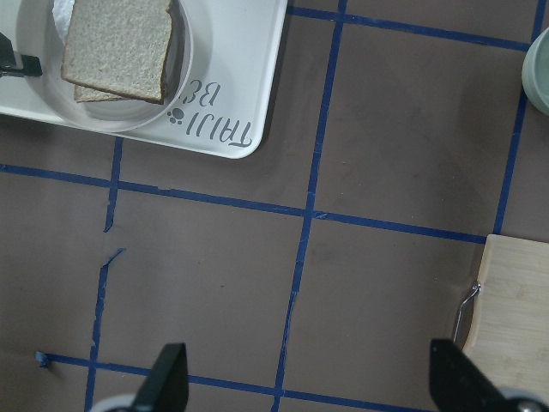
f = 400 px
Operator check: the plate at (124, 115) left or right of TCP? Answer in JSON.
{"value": "left"}
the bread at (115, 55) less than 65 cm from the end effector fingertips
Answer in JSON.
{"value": true}
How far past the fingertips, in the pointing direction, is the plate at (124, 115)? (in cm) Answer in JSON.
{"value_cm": 33.9}
